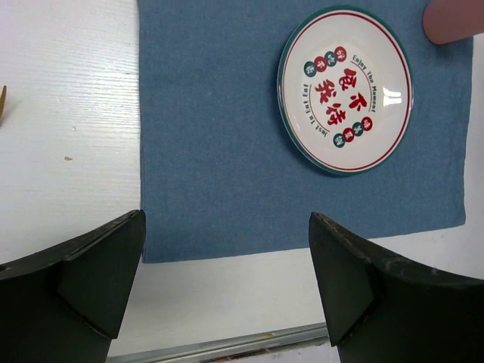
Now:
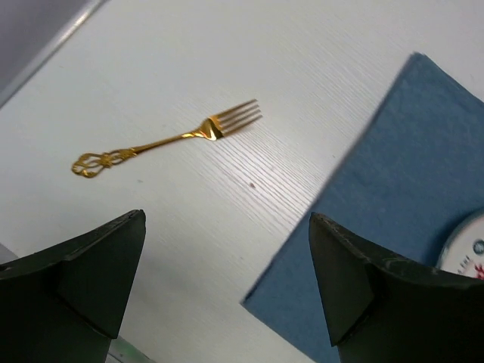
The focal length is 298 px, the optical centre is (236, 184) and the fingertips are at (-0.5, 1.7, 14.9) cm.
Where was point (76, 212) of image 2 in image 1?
out of view
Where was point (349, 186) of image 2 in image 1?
[160, 94]
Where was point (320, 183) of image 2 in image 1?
[133, 109]
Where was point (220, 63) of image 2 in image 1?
out of view
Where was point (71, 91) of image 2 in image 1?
out of view
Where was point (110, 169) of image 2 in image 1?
out of view
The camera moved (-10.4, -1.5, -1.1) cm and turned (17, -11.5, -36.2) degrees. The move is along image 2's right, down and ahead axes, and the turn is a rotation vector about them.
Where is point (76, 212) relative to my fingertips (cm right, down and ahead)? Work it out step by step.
In image 1: out of view, so can't triangulate
Depth ≈ 30.2 cm
Right of the camera ≈ -16.4 cm
Down from the camera ≈ 2.9 cm
From the fingertips = (right, down, depth) - fingertips = (-16.4, 2.9, 30.2) - (-0.5, 1.7, 14.9) = (-15.9, 1.2, 15.3) cm
Would the fingertips close on that exact spot? no
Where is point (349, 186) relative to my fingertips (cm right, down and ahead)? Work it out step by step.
In image 1: (160, 94)
Lens distortion: small
Without the rotation = (160, 94) rotated by (-17, 11.5, 36.2) degrees = (257, 173)
Parallax in x = 257 - 349 = -92 px
Pixels from centre = 257 - 236 = 21 px
Depth = (focal length · move right - pixels from centre · move ahead) / parallax = (298 · (-10.4) - 21 · (-1.1)) / (-92) = (-3099.2 - (-23.1)) / (-92) = -3076.1 / (-92) = 33.4 cm
Right of the camera = (x - centre x) · depth / focal length = (349 - 236) · 33.4 / 298 = 12.7 cm
Down from the camera = (y - centre y) · depth / focal length = (186 - 184) · 33.4 / 298 = 0.2 cm
From the fingertips = (right, down, depth) - fingertips = (12.7, 0.2, 33.4) - (-0.5, 1.7, 14.9) = (13.2, -1.5, 18.5) cm
Would the fingertips close on that exact spot? no
